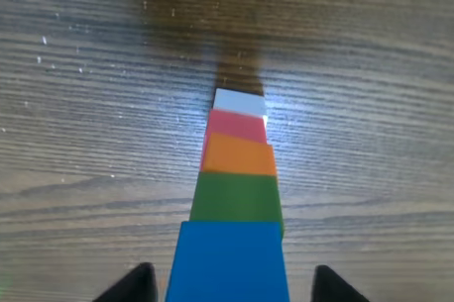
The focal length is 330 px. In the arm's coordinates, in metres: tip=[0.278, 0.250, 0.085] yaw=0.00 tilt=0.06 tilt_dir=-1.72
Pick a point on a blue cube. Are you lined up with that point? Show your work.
Blue cube: pixel (245, 290)
Going straight down, the gripper lands at: (239, 141)
Gap right in the image ~ 0.003 m
Gap up in the image ~ 0.022 m, after correcting for the viewing angle (in raw pixels, the point is below the landing spot)
Image right, in the arm's axes = (cos(yaw), sin(yaw)) = (cos(0.00), sin(0.00)) = (1.000, 0.000)
Image up, in the arm's axes = (-sin(yaw), cos(yaw)) = (0.000, 1.000)
Move = gap right * image right + gap up * image up = 0.003 * (1.000, 0.000) + 0.022 * (0.000, 1.000) = (0.003, 0.022) m
New position = tip + move = (0.278, 0.250) + (0.003, 0.022) = (0.281, 0.272) m
Distance to move = sqrt(0.003**2 + 0.022**2) = 0.022 m
Lined up (within 0.02 m)? 0.022 >= 0.02, so no
